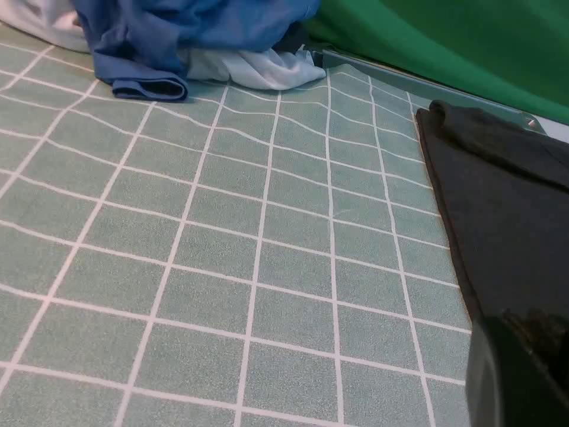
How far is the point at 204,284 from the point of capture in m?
0.311

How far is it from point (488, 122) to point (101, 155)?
39.9 cm

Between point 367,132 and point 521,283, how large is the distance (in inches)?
8.42

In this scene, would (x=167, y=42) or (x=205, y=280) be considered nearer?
(x=205, y=280)

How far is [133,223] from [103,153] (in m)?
0.080

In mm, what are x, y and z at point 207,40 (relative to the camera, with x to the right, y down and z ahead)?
(-67, -151, 474)

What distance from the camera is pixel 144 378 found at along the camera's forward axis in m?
0.255

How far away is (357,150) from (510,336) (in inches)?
15.59

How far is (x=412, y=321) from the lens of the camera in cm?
32.3

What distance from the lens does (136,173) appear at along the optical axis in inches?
15.03

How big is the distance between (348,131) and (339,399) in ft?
0.995

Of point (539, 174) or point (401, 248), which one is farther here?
point (539, 174)

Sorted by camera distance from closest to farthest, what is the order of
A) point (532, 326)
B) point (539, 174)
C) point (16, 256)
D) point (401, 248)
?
point (532, 326) < point (16, 256) < point (401, 248) < point (539, 174)

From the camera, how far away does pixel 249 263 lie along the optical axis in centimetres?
33.4

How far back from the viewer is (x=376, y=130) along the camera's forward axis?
0.528m

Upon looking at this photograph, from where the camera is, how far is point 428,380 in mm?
288

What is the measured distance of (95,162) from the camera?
0.382m

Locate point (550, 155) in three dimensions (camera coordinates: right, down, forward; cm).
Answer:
(28.0, -6.1, 55.3)

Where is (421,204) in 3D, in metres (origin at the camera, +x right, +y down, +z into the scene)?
(0.112, -0.007, 0.432)

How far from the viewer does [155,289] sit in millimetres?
300

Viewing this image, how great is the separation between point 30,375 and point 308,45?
1.573 ft

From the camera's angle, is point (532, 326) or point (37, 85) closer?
point (532, 326)

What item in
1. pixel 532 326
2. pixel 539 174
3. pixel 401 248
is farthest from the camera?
pixel 539 174
